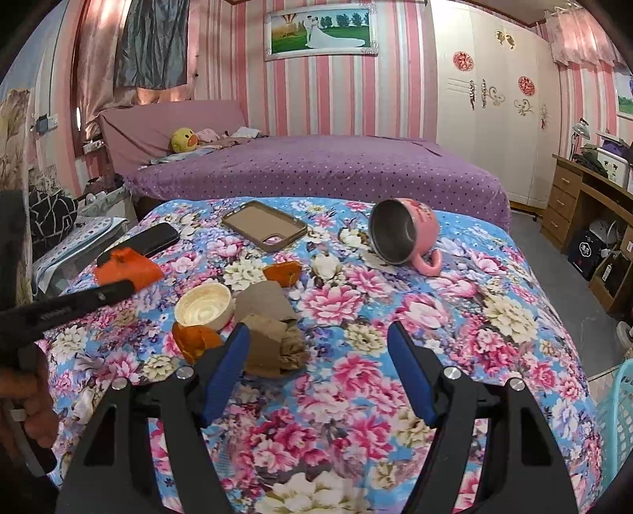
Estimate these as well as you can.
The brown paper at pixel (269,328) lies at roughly 0.149 meters from the camera.
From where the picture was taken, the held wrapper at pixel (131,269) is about 0.181 meters away.
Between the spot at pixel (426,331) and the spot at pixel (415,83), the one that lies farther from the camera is the spot at pixel (415,83).
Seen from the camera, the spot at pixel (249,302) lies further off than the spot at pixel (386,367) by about 0.037 meters.
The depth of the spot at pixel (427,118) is 2.139 meters.
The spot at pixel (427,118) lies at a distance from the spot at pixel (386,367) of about 2.804 meters.
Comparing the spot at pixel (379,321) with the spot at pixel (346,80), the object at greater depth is the spot at pixel (346,80).
